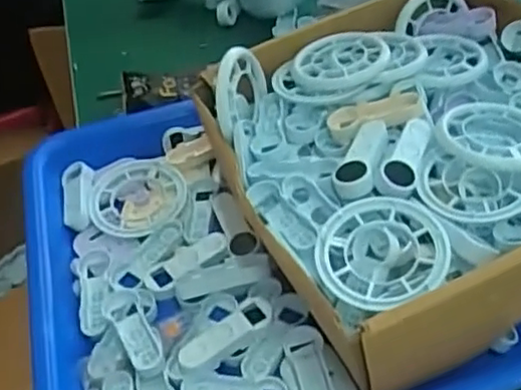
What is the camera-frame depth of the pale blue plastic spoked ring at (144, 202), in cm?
39.7
